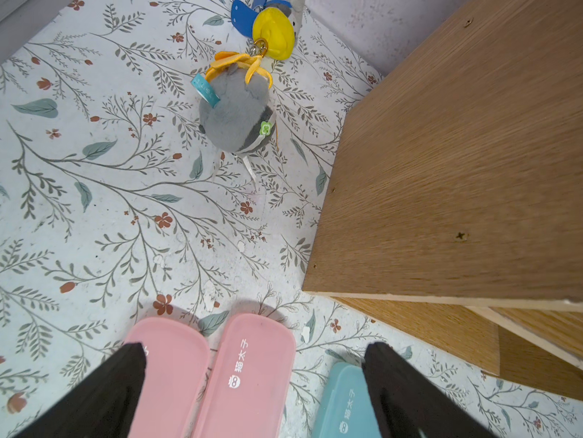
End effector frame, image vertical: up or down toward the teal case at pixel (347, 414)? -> down
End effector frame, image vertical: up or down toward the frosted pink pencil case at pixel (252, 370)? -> down
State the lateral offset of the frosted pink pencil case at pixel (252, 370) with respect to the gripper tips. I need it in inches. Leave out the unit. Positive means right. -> -0.3
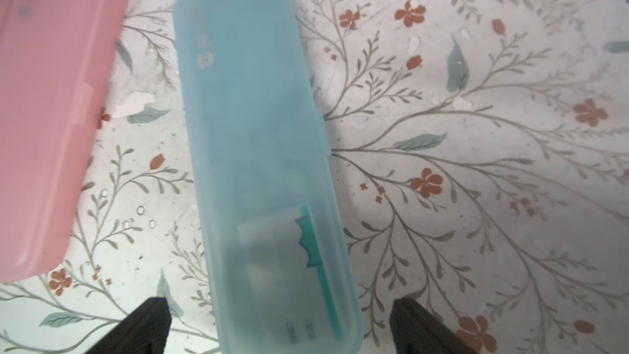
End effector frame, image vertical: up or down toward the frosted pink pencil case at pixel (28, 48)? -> up
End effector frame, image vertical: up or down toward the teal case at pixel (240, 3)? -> up
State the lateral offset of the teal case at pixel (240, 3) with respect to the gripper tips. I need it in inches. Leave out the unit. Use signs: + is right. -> -1.1
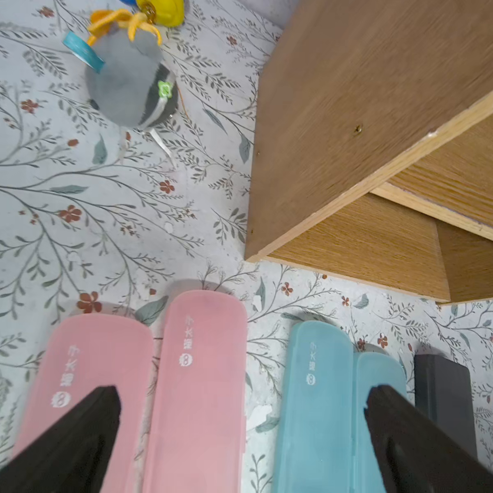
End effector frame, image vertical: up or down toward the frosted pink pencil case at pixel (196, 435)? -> down
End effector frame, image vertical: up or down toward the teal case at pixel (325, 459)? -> down
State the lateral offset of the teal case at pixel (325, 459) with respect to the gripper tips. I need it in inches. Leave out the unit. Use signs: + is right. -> 2.8
